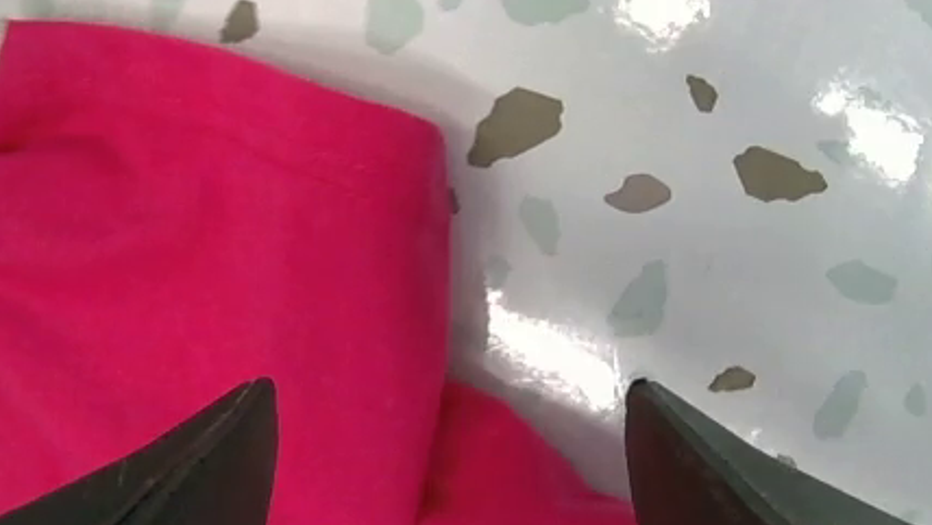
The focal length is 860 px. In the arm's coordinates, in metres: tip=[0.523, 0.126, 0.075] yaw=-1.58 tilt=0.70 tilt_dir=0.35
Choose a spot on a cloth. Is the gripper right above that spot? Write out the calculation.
Cloth: pixel (7, 277)
Going straight down, the gripper lands at: (525, 312)
Error right in the image ~ -0.142 m
Error up in the image ~ 0.003 m
Image right, in the arm's axes = (cos(yaw), sin(yaw)) = (cos(-1.58), sin(-1.58)) = (-0.009, -1.000)
Image up, in the arm's axes = (-sin(yaw), cos(yaw)) = (1.000, -0.009)
Move = error right * image right + error up * image up = -0.142 * (-0.009, -1.000) + 0.003 * (1.000, -0.009) = (0.004, 0.142) m
Target = tip + move = (0.523, 0.126) + (0.004, 0.142) = (0.527, 0.268) m
Length of the move = sqrt(0.004**2 + 0.142**2) = 0.142 m
Lined up (within 0.02 m)? 0.142 >= 0.02, so no
